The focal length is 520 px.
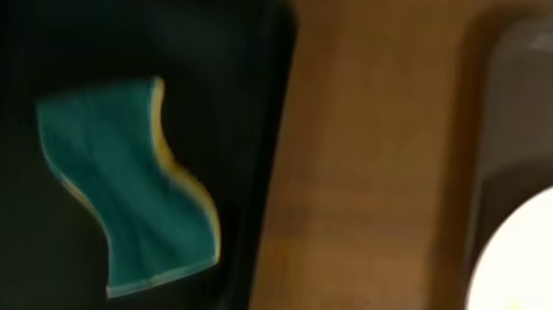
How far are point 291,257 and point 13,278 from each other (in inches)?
6.64

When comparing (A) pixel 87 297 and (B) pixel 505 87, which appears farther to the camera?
(B) pixel 505 87

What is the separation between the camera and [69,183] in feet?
1.075

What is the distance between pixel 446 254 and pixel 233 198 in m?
0.147

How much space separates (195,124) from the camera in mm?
340

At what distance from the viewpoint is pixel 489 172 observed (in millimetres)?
355

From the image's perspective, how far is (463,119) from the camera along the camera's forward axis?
359mm

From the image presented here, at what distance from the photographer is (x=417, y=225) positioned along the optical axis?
34.6cm

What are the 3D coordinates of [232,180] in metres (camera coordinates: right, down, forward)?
(-0.028, 0.017, 0.338)

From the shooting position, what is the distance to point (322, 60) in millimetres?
355

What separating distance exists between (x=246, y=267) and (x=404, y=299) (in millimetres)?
106

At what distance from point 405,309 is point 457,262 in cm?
4.7

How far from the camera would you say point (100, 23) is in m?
0.343

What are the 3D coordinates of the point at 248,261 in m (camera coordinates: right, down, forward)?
(-0.017, 0.067, 0.332)

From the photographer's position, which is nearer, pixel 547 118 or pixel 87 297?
pixel 87 297

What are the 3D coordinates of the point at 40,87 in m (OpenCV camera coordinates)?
(-0.147, -0.042, 0.335)

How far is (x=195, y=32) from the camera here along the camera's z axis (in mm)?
348

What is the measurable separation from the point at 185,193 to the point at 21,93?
0.397 feet

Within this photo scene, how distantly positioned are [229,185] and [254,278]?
0.202 ft

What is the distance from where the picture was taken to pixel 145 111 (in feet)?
1.067
